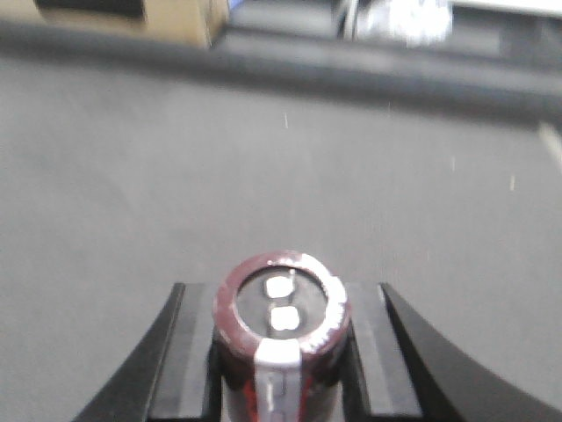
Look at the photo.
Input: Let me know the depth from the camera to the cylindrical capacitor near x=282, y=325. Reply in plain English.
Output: 9.0 cm from the camera.
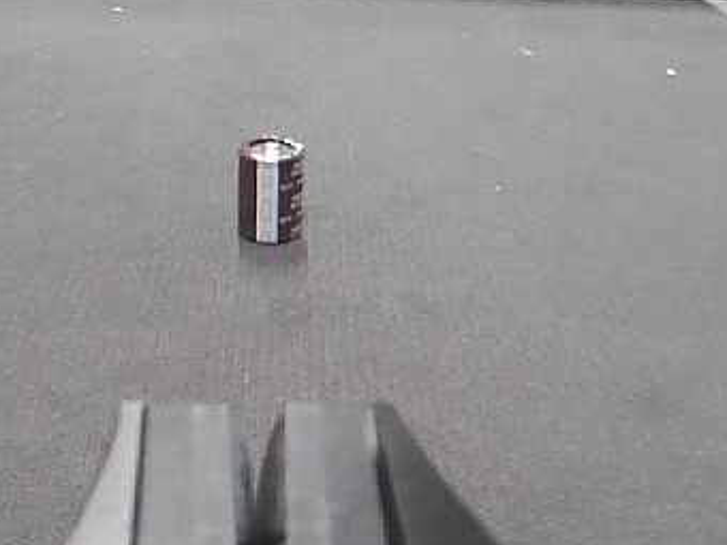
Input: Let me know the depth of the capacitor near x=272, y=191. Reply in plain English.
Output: 46.8 cm from the camera.
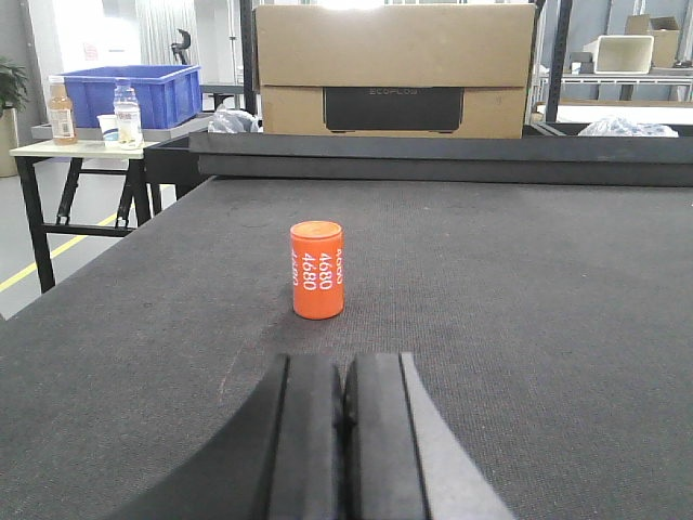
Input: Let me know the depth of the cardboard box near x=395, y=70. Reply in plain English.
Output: 91.3 cm from the camera.
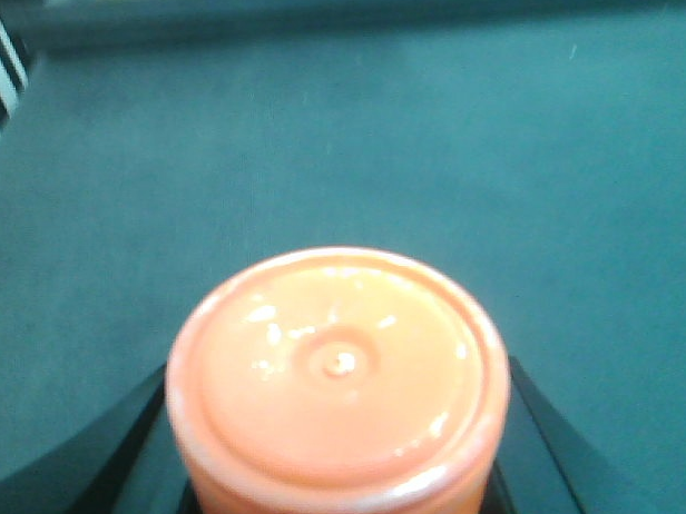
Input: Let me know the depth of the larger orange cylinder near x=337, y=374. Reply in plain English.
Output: 8.2 cm from the camera.
